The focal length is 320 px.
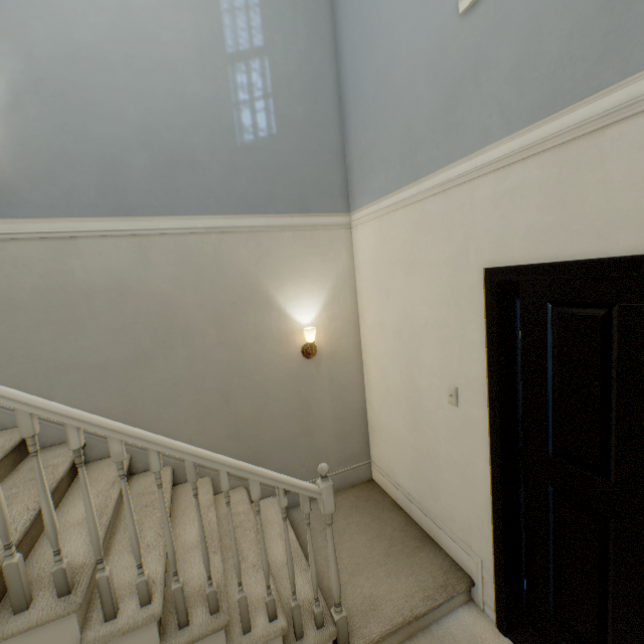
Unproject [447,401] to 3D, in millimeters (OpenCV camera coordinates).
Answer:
(816, 521, 2098)

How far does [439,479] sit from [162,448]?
1.86 meters

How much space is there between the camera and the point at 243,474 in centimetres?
148

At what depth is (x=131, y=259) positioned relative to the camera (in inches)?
90.0

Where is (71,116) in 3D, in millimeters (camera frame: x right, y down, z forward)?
(-1626, -1338, 2094)

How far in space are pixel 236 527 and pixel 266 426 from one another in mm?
758

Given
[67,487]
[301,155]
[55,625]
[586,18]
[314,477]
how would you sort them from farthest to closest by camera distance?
[314,477], [301,155], [67,487], [55,625], [586,18]

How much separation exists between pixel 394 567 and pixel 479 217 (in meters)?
2.33

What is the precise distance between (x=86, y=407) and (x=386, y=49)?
10.5ft

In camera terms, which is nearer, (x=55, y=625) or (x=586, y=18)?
(x=586, y=18)

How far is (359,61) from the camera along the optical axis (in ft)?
8.07

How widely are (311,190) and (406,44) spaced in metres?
1.14

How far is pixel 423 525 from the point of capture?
8.32 ft

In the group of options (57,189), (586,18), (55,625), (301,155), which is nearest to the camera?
(586,18)

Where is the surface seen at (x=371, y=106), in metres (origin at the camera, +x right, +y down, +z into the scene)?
(0.37, -1.61, 2.40)

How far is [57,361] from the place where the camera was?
2170mm

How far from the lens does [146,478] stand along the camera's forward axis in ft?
7.66

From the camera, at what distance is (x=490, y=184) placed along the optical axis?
1.60 meters

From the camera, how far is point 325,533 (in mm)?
2586

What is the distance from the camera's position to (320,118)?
8.97 feet

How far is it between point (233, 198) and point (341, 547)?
2.80 meters

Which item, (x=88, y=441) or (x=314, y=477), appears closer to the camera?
(x=88, y=441)

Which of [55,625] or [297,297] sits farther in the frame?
[297,297]
